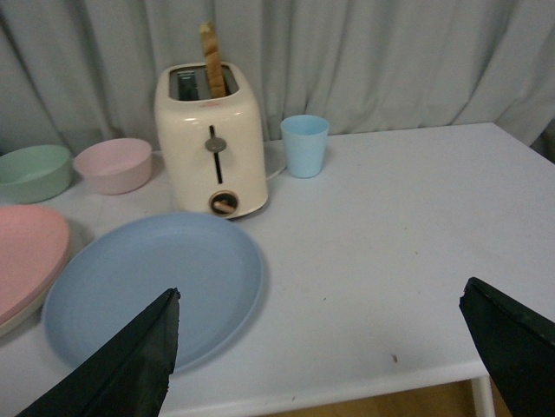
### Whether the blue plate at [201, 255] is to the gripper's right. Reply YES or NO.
NO

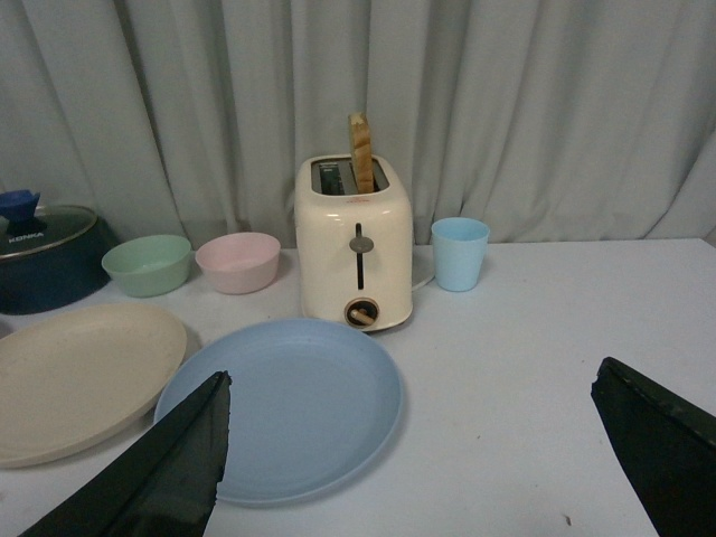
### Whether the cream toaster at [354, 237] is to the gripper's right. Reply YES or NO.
NO

